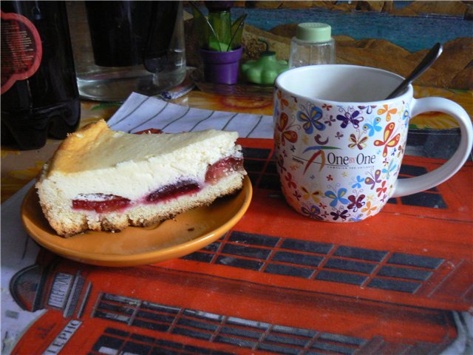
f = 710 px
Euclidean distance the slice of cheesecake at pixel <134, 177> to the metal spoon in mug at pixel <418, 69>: 191 mm
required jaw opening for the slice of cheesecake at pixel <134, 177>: 60 mm
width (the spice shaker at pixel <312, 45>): 48 mm
